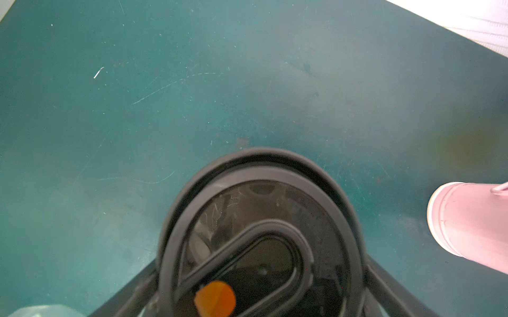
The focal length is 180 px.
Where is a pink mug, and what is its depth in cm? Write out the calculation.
Position in the image: (468, 207)
Opposite edges: (467, 183), (467, 258)
Size in the image = 258 − 183 = 75 px
Actual size ≈ 8.6 cm
Depth = focal length × actual size / size in the image = 180 × 8.6 / 75 = 20.6 cm
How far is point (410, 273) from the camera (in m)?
0.24
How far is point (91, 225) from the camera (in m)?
0.24
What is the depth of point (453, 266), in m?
0.24
